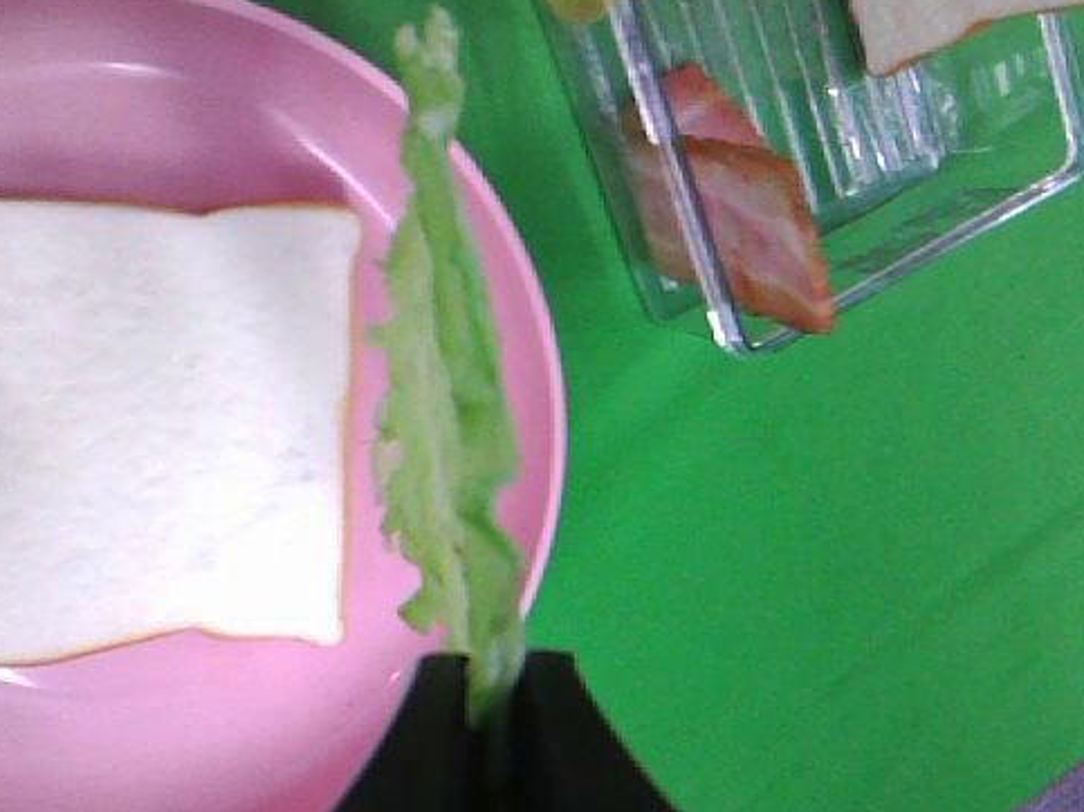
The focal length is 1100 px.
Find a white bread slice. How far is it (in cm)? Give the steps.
Pixel: (57, 418)
Endpoints: (66, 202), (66, 656)
Apparent size = 656 − 202 = 454 px
True size ≈ 9.9 cm
Distance = focal length × true size ÷ apparent size = 1100 × 9.9 ÷ 454 = 24.0 cm
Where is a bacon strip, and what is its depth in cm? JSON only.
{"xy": [750, 189], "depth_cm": 24.6}
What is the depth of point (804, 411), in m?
0.354
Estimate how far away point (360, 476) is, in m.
0.270
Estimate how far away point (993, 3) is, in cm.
30.0
